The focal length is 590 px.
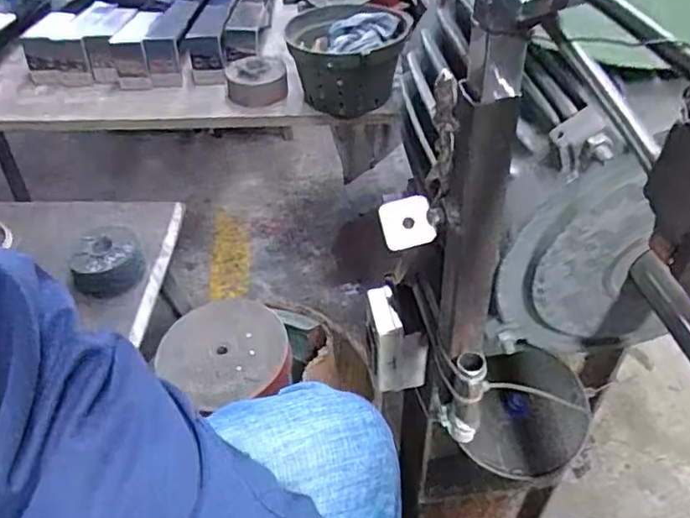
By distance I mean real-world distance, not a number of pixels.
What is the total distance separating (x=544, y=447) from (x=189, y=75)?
0.817 metres

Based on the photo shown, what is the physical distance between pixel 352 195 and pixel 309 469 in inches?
54.56

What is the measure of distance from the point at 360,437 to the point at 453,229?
0.144 meters

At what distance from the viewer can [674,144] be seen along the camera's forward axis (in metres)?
0.180

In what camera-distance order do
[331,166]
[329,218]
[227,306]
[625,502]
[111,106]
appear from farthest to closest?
[331,166] > [329,218] > [625,502] > [111,106] > [227,306]

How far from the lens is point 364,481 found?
1.199ft

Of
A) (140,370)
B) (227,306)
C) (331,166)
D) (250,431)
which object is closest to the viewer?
(140,370)

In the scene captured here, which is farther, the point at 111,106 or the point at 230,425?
the point at 111,106

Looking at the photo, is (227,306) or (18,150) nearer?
(227,306)

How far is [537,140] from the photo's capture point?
346 mm

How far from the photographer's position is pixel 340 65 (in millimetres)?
811

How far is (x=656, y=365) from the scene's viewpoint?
1.289 metres

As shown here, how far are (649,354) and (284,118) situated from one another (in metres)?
0.942

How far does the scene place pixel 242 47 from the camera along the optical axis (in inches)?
38.33

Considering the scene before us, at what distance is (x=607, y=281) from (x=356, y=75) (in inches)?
21.66

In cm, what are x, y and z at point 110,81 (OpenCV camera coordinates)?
(-41.3, -31.1, 102.7)

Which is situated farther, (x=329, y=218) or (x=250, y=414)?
(x=329, y=218)

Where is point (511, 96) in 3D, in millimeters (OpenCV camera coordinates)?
(79, -77, 283)

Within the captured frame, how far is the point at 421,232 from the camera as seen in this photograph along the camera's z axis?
34.0 cm

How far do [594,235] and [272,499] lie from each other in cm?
23.0

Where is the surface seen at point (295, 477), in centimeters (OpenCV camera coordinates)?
(-2.9, 12.8, 34.9)

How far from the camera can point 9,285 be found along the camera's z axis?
0.255 metres

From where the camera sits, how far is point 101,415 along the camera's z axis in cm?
29.7
